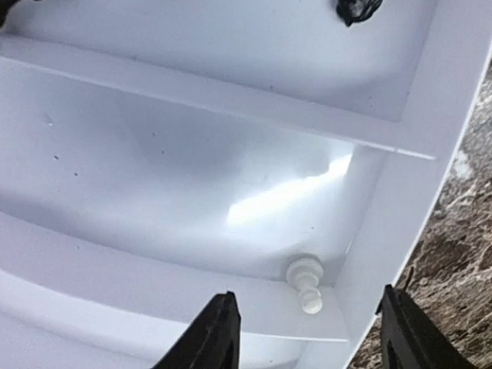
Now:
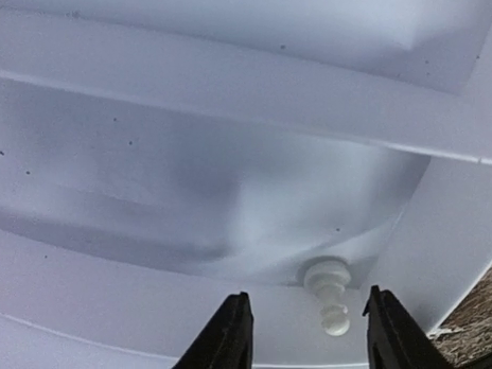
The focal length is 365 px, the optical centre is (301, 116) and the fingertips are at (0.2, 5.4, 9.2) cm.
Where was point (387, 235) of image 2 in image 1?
[351, 238]
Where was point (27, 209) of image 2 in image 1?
[67, 207]
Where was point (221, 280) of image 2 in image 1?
[218, 273]
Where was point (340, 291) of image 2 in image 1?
[315, 281]
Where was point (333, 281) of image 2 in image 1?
[309, 272]
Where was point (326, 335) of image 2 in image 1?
[305, 315]
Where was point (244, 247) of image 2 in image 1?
[238, 242]
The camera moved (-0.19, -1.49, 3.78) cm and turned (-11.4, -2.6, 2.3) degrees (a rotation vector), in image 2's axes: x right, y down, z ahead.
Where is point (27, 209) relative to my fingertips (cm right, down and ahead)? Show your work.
Same point in image 1: (67, 207)
Lens distortion: large, but it has little effect on this depth
With the camera's turn undone = (67, 207) rotated by (11.4, 2.6, -2.3) degrees = (99, 140)
Shift in x = 99 - 27 = 72 px
Pixels from centre = 99 - 301 = -202 px
Depth = (focal length * move right - pixels from centre * move ahead) / shift = (365 * (-0.19) - (-202) * 3.78) / 72 = (-69.35 - (-763.56)) / 72 = 694.21 / 72 = 9.6 cm
Right of the camera ~ -9.3 cm
Down from the camera ~ 3.2 cm
From the fingertips = (right, down, depth) - fingertips = (-9.3, 3.2, 9.6) - (0.2, 5.4, 9.2) = (-9.5, -2.2, 0.4) cm
Would the fingertips close on that exact spot? no
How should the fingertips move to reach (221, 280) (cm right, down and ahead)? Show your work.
Same point in image 1: (218, 273)
Lens distortion: large, but it has little effect on this depth
With the camera's turn undone = (218, 273) rotated by (11.4, 2.6, -2.3) degrees = (244, 194)
Shift in y = 194 - 280 = -86 px
Pixels from centre = 194 - 116 = 78 px
Depth = (focal length * move down - pixels from centre * move ahead) / shift = (365 * (-1.49) - 78 * 3.78) / (-86) = (-543.85 - 294.84) / (-86) = -838.69 / (-86) = 9.8 cm
Right of the camera ~ -2.4 cm
Down from the camera ~ 4.8 cm
From the fingertips = (right, down, depth) - fingertips = (-2.4, 4.8, 9.8) - (0.2, 5.4, 9.2) = (-2.6, -0.6, 0.6) cm
Would the fingertips close on that exact spot? maybe
